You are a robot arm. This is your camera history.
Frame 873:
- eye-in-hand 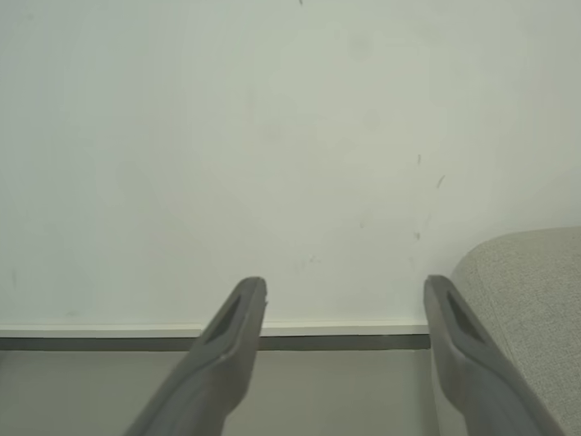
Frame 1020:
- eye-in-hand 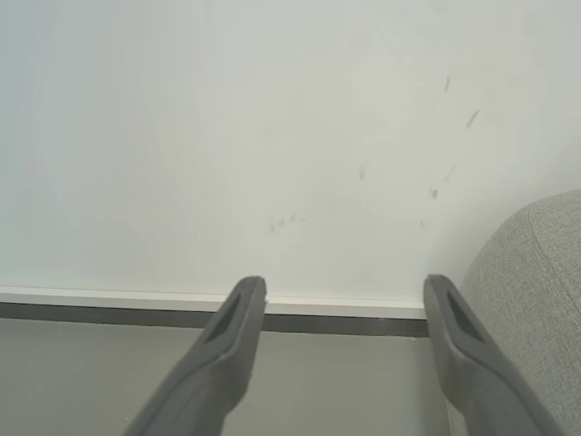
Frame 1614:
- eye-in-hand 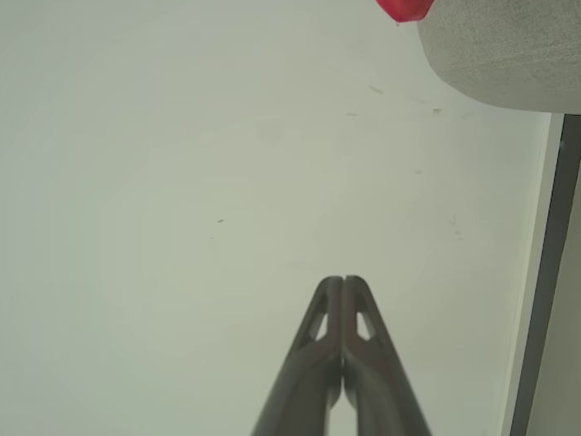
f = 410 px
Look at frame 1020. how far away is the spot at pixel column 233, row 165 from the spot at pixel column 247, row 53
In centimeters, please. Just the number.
12.7
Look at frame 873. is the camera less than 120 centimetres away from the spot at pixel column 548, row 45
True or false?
True
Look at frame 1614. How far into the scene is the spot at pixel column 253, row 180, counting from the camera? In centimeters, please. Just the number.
64.2
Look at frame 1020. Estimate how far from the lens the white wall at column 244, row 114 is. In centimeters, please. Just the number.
48.8
